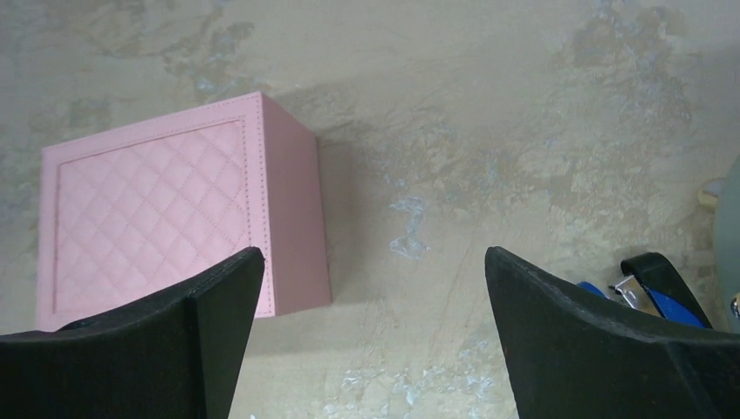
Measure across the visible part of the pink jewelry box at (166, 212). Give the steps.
Real span ≈ 24.6 cm
Endpoints: (39, 224), (320, 199)
Span in pixels = sqrt((320 - 39)^2 + (224 - 199)^2) = 282 px
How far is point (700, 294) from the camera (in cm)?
28.8
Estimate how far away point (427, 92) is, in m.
0.367
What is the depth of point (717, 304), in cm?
28.3
